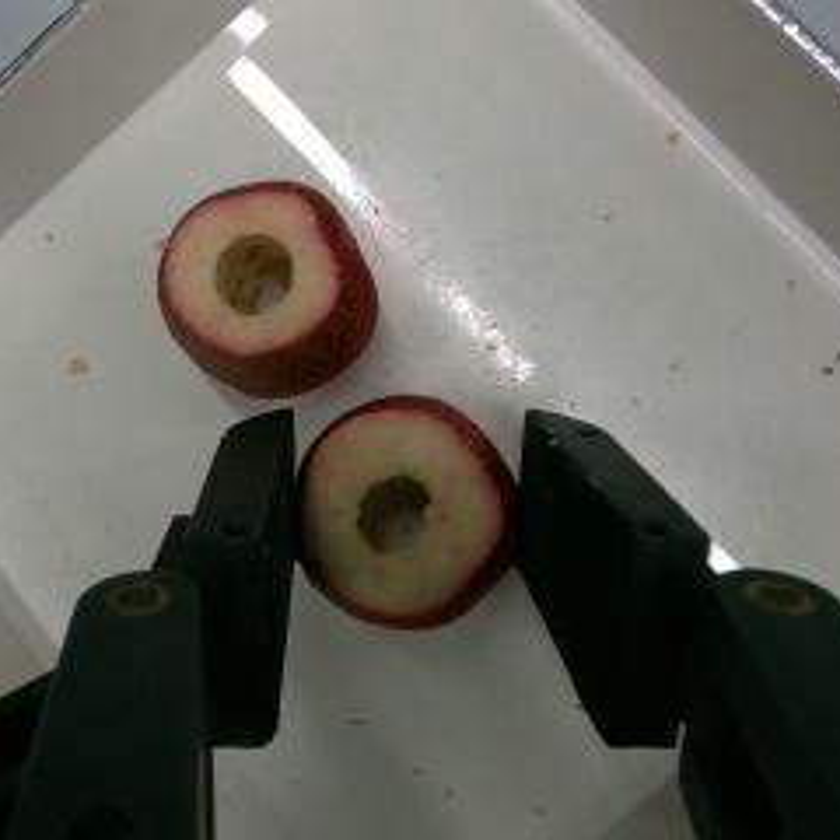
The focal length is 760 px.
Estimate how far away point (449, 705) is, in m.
0.11
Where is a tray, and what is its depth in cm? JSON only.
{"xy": [824, 316], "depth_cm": 10.9}
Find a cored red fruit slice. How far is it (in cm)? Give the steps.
Location: (407, 512)
Opposite edges: (407, 397), (407, 628)
Apparent size = 628 - 397 = 231 px
Actual size: about 2.5 cm
Depth = focal length * actual size / apparent size = 760 * 2.5 / 231 = 8.2 cm
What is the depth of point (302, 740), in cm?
11.6
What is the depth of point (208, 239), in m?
0.10
